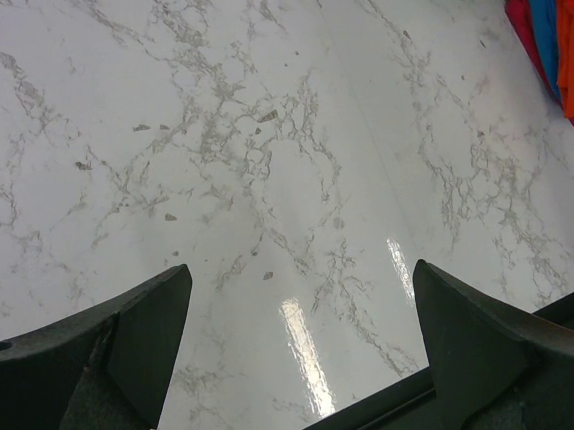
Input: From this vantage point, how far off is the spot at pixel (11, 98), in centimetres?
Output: ~35.3 cm
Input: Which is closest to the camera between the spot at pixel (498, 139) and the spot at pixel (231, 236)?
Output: the spot at pixel (231, 236)
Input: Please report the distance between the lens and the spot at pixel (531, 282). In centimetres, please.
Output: ~45.7 cm
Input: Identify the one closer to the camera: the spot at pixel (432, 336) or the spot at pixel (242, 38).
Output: the spot at pixel (432, 336)
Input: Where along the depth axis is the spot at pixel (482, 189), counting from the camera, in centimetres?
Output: ~47.5 cm
